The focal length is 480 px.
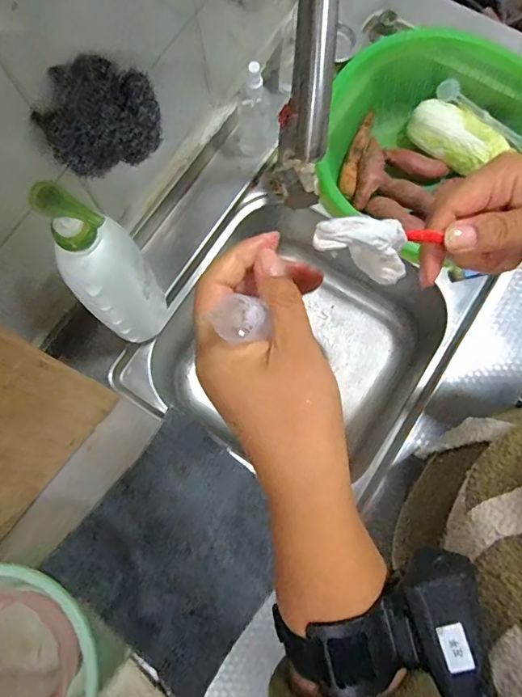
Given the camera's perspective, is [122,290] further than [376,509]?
No

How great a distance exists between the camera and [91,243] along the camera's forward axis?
432mm

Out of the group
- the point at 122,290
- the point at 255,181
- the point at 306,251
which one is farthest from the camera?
the point at 306,251

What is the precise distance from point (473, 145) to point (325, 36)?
0.54 m

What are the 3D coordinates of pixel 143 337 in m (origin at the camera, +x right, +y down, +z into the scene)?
(-0.156, -0.014, 0.638)

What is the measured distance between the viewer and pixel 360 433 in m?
0.83

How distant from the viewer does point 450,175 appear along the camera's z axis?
31.77 inches

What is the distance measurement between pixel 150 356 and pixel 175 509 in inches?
8.17

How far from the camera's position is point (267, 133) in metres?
0.70

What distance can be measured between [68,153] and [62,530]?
1.404 feet

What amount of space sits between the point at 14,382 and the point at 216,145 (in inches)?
17.57

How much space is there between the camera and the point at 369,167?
75.4cm

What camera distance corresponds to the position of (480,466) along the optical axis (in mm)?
360

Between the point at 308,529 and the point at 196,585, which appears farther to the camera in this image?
the point at 196,585

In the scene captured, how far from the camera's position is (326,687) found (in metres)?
0.23

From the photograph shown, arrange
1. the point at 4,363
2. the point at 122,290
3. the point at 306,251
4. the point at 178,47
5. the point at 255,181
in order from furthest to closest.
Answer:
1. the point at 306,251
2. the point at 255,181
3. the point at 178,47
4. the point at 122,290
5. the point at 4,363

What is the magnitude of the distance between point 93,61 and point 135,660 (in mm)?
625

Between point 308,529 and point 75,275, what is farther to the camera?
point 75,275

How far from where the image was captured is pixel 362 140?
82.1cm

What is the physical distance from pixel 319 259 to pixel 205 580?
56.0 cm

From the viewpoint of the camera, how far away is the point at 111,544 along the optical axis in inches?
22.96

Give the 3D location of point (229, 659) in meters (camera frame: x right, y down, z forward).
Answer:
(-0.037, 0.362, 0.563)

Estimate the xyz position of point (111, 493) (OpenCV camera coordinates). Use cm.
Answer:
(-18.9, 18.3, 60.9)
